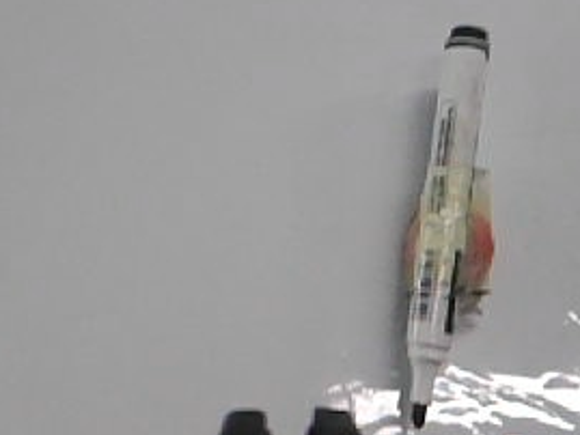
camera depth of point [380, 268] - 14.5 in.
distance from camera to point [117, 1] - 15.3 in.
lens-to-point [296, 59] distance - 15.1 in.
depth at point [91, 324] - 14.2 in.
